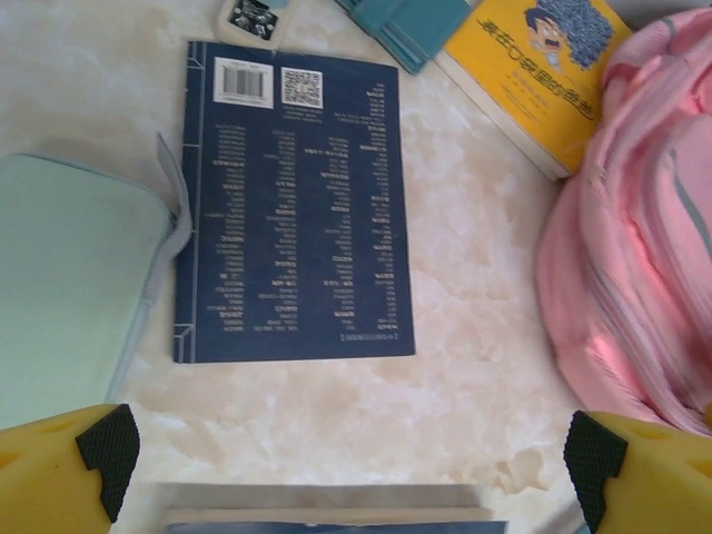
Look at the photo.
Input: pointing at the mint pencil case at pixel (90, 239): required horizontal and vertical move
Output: 10.9 centimeters left, 0.4 centimeters up
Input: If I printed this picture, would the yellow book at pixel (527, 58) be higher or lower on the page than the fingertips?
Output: higher
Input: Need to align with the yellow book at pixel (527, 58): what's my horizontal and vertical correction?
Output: 14.6 centimeters right, 7.2 centimeters up
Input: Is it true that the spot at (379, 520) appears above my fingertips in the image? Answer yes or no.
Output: no
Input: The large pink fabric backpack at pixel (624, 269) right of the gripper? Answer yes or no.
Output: yes
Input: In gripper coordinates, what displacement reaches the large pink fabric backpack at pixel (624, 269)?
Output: 17.6 centimeters right, 5.0 centimeters down, 18.4 centimeters forward
